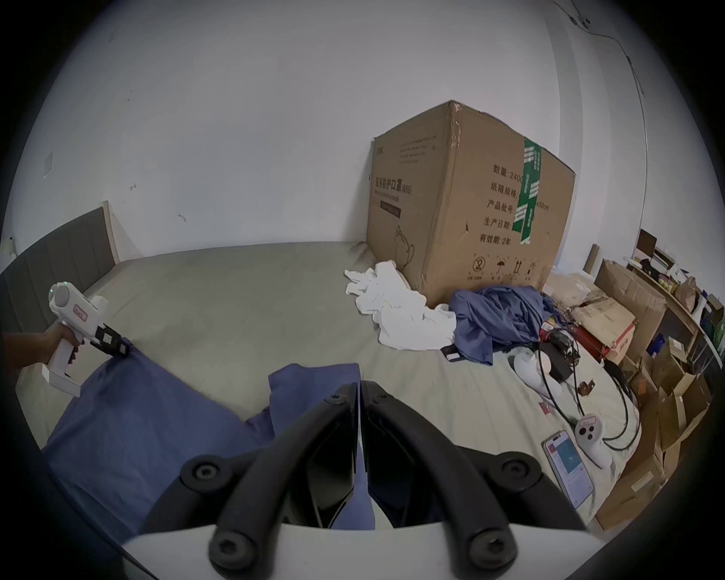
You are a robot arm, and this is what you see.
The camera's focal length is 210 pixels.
Is the spot at pixel column 412, row 140 at a shallower depth than the spot at pixel column 355, row 346? Answer yes or no. -> no
Work out how far the spot at pixel column 194, row 393 is from the camera's viewpoint. -> roughly 0.257 meters
For the log: distance between the spot at pixel column 360, row 157 and the spot at pixel column 355, row 346? -> roughly 0.826 meters
distance from the spot at pixel column 194, row 393 to the spot at pixel column 311, row 433? -> roughly 0.349 meters
Can you see whether the spot at pixel column 283, row 155 or the spot at pixel column 311, row 433 is farther from the camera? -> the spot at pixel column 283, row 155
Quick one: depth of the spot at pixel column 202, row 284? -> roughly 0.561 meters
Check whether the distance from the camera to the spot at pixel column 360, row 157 exceeds 2 meters. Answer yes or no. -> no
What is the Euclidean distance between the spot at pixel column 202, row 284 and the spot at pixel column 412, row 140? -> roughly 0.751 meters
